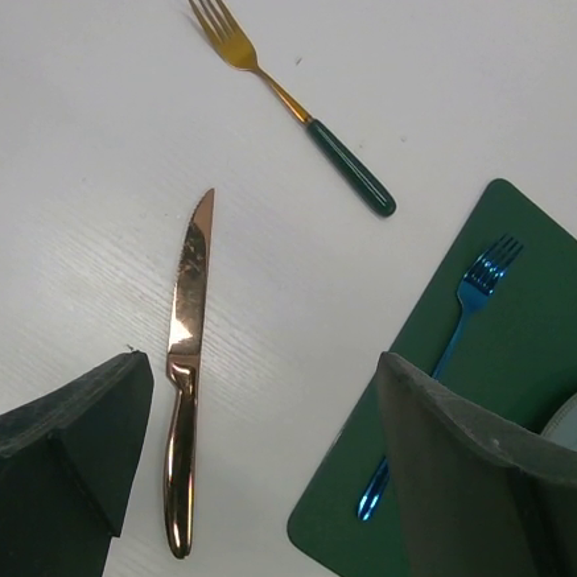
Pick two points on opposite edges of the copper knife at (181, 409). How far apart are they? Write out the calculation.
Real size ≈ 19.7 cm
Edge pixels: (172, 552), (195, 212)
Size in the image = √((195 − 172)² + (552 − 212)²) = 341 px
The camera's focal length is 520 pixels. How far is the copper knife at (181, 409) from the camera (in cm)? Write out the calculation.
Depth = focal length × real size / size in the image = 520 × 19.7 / 341 = 30.0 cm
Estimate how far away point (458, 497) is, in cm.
7.8
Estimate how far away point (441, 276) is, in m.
0.36
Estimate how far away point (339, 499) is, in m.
0.32
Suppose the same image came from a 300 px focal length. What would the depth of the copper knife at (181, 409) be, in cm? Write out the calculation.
Depth = focal length × real size / size in the image = 300 × 19.7 / 341 = 17.3 cm
